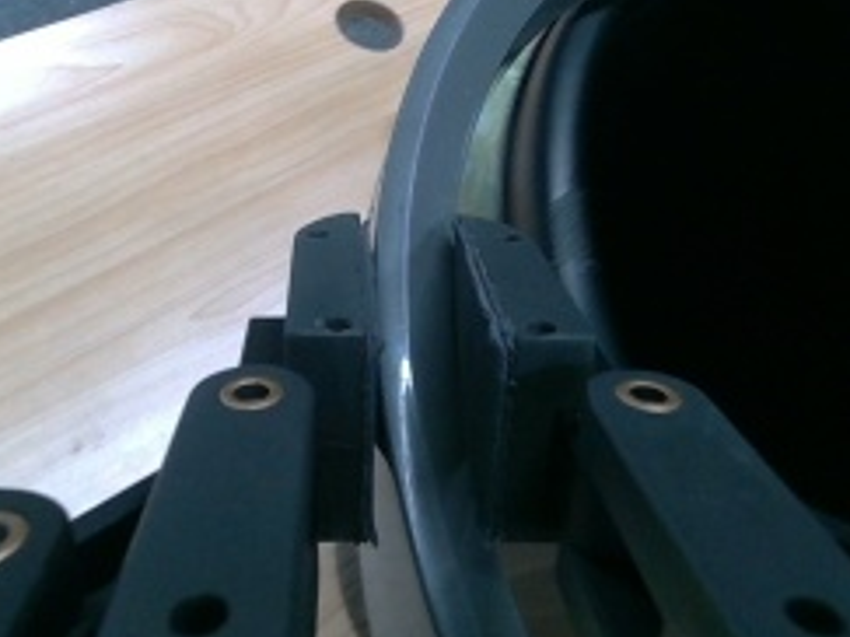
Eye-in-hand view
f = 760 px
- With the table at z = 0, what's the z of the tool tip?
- 26.7 cm
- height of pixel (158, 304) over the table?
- 0.0 cm
